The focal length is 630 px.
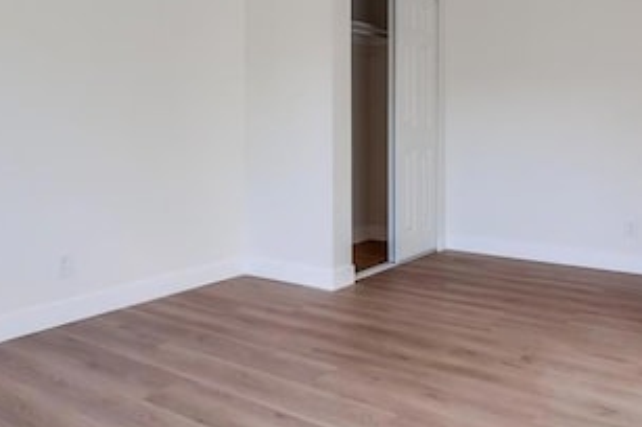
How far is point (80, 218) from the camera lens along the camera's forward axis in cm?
356

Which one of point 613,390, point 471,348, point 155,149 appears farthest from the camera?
point 155,149

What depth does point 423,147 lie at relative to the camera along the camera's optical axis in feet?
16.6

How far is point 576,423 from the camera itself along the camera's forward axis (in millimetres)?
2405

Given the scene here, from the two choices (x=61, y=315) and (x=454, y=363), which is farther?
(x=61, y=315)

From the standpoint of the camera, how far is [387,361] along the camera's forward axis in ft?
9.84

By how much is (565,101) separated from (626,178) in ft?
2.33

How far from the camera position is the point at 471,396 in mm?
2623

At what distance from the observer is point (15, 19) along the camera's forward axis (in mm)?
3102

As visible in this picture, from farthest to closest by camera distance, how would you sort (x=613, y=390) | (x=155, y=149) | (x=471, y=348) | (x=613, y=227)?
(x=613, y=227) → (x=155, y=149) → (x=471, y=348) → (x=613, y=390)

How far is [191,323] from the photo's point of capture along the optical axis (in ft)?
11.6

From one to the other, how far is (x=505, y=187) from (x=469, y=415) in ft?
9.76

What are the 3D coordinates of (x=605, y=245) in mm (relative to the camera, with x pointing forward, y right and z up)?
(4706, 2096, -215)

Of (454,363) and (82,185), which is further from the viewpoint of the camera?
(82,185)

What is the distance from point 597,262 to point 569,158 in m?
0.79

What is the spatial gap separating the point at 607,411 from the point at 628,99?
9.05ft

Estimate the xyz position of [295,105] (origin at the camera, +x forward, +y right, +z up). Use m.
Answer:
(4.19, -0.17, 0.74)

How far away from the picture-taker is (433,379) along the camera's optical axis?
110 inches

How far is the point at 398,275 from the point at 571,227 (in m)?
1.41

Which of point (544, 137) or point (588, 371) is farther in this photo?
point (544, 137)

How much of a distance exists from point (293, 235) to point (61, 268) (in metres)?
1.50

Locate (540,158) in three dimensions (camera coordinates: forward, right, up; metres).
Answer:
(4.91, 1.72, 0.45)

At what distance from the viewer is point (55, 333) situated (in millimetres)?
3391
